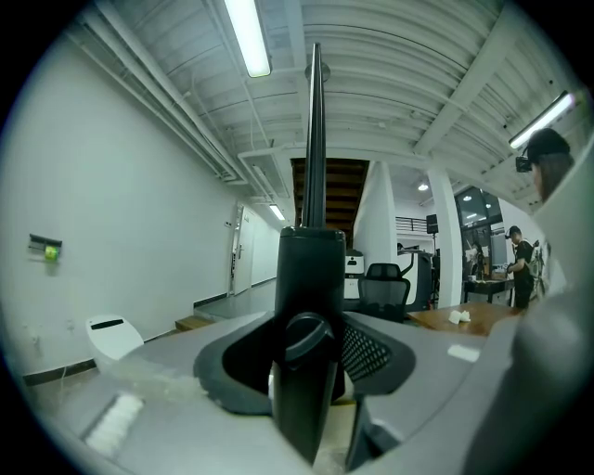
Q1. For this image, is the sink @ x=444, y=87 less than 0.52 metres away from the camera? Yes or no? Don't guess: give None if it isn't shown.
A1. None

